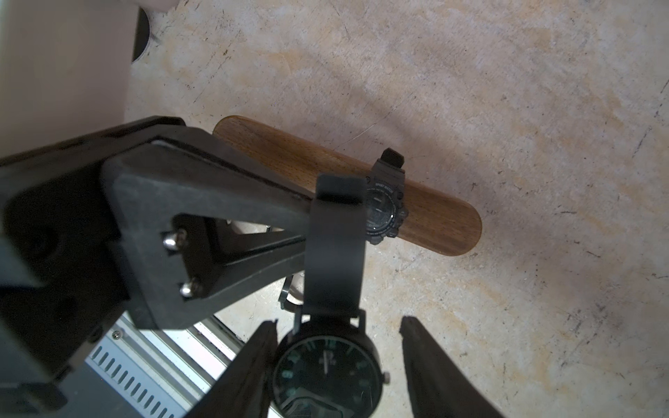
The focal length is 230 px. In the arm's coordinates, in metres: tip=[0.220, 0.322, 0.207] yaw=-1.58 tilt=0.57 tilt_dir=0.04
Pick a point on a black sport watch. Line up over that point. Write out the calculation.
Black sport watch: at (384, 210)
Where the gripper would land: (338, 339)
Offset right in the image ≈ 0.034 m
Offset up in the image ≈ 0.056 m
Image right, in the arm's axes = (cos(yaw), sin(yaw)) = (cos(-1.58), sin(-1.58)) = (-0.009, -1.000)
Image up, in the arm's axes = (-sin(yaw), cos(yaw)) = (1.000, -0.009)
Move = offset right × image right + offset up × image up = 0.034 × (-0.009, -1.000) + 0.056 × (1.000, -0.009) = (0.056, -0.035) m
Goal = tip + move = (0.220, 0.322) + (0.056, -0.035) = (0.276, 0.287) m
Length of the move = √(0.056² + (-0.035)²) = 0.066 m
Lined up to begin with (within 0.02 m)? 0.066 ≥ 0.02, so no
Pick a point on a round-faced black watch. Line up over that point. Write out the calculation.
Round-faced black watch: at (327, 377)
Where the gripper would land: (338, 339)
Offset right in the image ≈ -0.002 m
Offset up in the image ≈ -0.004 m
Image right, in the arm's axes = (cos(yaw), sin(yaw)) = (cos(-1.58), sin(-1.58)) = (-0.009, -1.000)
Image up, in the arm's axes = (-sin(yaw), cos(yaw)) = (1.000, -0.009)
Move = offset right × image right + offset up × image up = -0.002 × (-0.009, -1.000) + (-0.004) × (1.000, -0.009) = (-0.004, 0.002) m
Goal = tip + move = (0.220, 0.322) + (-0.004, 0.002) = (0.216, 0.324) m
Length of the move = √((-0.004)² + 0.002²) = 0.004 m
Lined up to begin with (within 0.02 m)? 0.004 < 0.02, so yes
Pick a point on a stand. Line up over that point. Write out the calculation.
Stand: at (434, 221)
Where the gripper would land: (338, 339)
Offset right in the image ≈ 0.082 m
Offset up in the image ≈ 0.050 m
Image right, in the arm's axes = (cos(yaw), sin(yaw)) = (cos(-1.58), sin(-1.58)) = (-0.009, -1.000)
Image up, in the arm's axes = (-sin(yaw), cos(yaw)) = (1.000, -0.009)
Move = offset right × image right + offset up × image up = 0.082 × (-0.009, -1.000) + 0.050 × (1.000, -0.009) = (0.049, -0.082) m
Goal = tip + move = (0.220, 0.322) + (0.049, -0.082) = (0.269, 0.240) m
Length of the move = √(0.049² + (-0.082)²) = 0.096 m
Lined up to begin with (within 0.02 m)? 0.096 ≥ 0.02, so no
